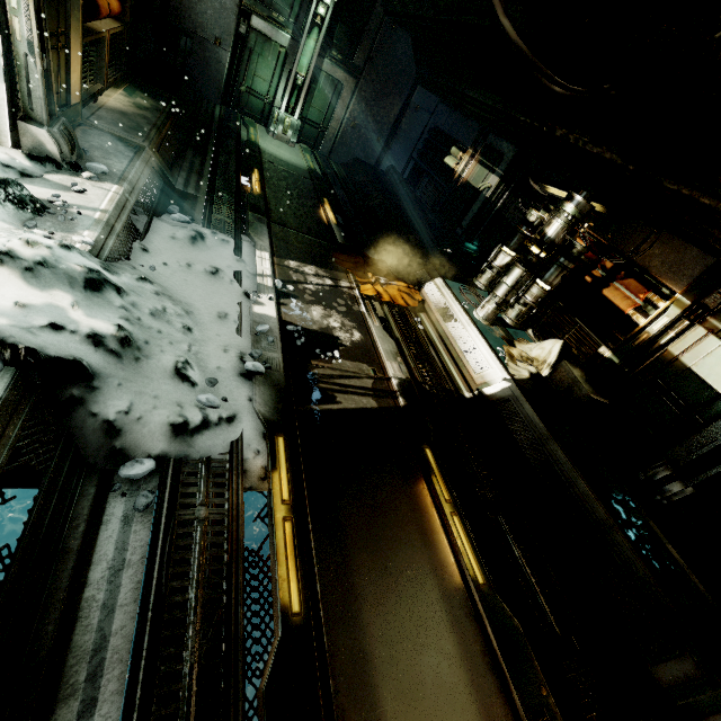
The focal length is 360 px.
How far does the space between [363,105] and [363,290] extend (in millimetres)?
9047

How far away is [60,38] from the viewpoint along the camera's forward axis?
407cm

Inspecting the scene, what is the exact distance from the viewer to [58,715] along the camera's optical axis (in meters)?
1.66

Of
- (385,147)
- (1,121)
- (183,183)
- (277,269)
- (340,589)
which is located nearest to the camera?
(340,589)

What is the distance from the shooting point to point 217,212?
589 centimetres

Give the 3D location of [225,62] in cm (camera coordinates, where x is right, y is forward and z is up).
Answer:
(-382, 1024, 847)

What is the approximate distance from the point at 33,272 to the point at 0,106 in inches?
89.8

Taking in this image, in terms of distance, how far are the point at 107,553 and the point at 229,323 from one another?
8.06ft

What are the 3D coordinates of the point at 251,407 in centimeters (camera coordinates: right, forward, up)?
(-103, 341, -44)

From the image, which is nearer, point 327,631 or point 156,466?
point 327,631

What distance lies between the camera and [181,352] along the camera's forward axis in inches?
128

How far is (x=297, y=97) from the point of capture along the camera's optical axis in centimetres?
1093

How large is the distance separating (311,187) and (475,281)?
5.14m

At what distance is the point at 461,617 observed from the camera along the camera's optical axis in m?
2.90

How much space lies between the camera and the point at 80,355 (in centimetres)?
251

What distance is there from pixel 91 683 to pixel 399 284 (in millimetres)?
6474

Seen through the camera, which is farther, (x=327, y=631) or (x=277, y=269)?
(x=277, y=269)

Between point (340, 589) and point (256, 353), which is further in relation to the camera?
point (256, 353)

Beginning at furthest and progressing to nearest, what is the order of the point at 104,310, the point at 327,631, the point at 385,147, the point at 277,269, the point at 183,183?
the point at 385,147 > the point at 183,183 > the point at 277,269 > the point at 104,310 > the point at 327,631

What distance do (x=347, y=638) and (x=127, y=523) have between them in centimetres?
163

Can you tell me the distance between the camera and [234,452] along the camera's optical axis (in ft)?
9.77

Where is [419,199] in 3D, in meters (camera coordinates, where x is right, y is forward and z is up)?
(1.97, 12.02, 5.35)

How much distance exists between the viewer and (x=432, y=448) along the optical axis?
162 inches
